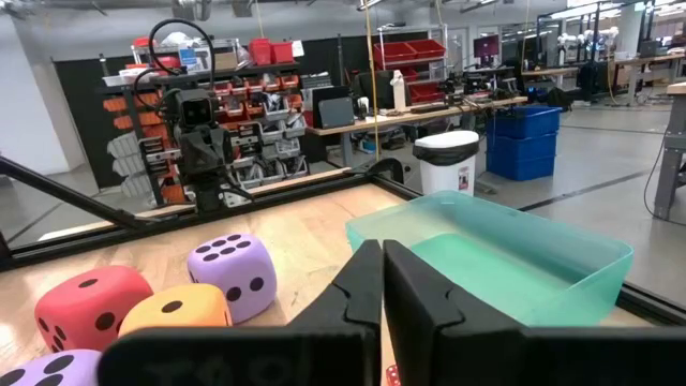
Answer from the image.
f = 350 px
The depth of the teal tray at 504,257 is 446 mm.
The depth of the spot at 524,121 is 3266 mm.
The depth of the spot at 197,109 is 564 mm.
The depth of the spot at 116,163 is 2827 mm.
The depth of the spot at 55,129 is 4747 mm.
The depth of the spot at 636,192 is 2698 mm.
